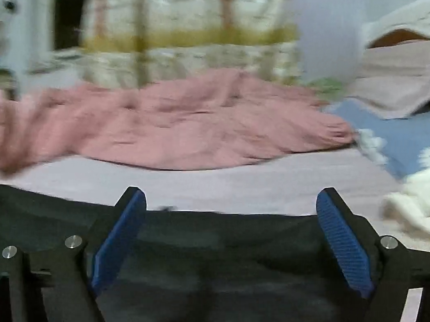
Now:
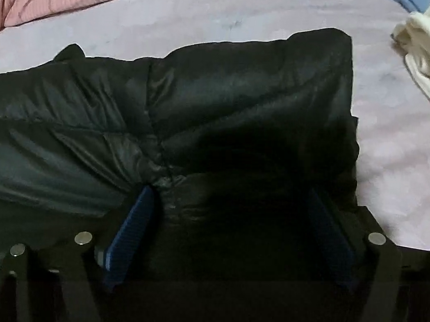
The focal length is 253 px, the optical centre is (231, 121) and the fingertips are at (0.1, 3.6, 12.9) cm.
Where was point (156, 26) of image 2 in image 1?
[215, 201]
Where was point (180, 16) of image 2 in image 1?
[233, 196]
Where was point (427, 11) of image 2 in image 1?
[402, 187]
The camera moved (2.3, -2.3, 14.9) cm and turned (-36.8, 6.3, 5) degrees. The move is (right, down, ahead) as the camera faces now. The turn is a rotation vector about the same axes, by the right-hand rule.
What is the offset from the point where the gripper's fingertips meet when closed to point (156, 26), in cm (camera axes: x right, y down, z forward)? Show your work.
Match in image 1: (215, 201)
Lens distortion: too large to triangulate
Depth by eye ≈ 29.9 cm
Right of the camera ≈ -9.6 cm
Down from the camera ≈ -12.3 cm
From the fingertips = (right, down, depth) − fingertips = (-9.6, -12.3, 29.9) − (0.1, 3.6, 12.9) = (-9.7, -15.9, 17.0) cm
Between the fingers? no
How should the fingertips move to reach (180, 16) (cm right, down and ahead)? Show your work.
Match in image 1: (233, 196)
Lens distortion: too large to triangulate
Depth by eye ≈ 30.8 cm
Right of the camera ≈ -6.8 cm
Down from the camera ≈ -13.9 cm
From the fingertips = (right, down, depth) − fingertips = (-6.8, -13.9, 30.8) − (0.1, 3.6, 12.9) = (-6.9, -17.5, 17.9) cm
Between the fingers? no
